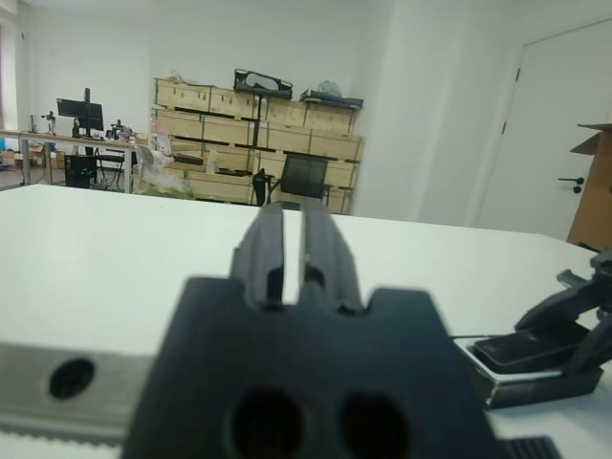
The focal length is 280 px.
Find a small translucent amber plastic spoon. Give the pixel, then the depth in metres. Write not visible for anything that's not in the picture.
not visible

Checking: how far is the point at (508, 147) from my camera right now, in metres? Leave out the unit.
2.76

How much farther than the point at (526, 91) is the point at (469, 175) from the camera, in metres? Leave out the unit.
0.49

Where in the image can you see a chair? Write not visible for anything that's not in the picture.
(306, 176)

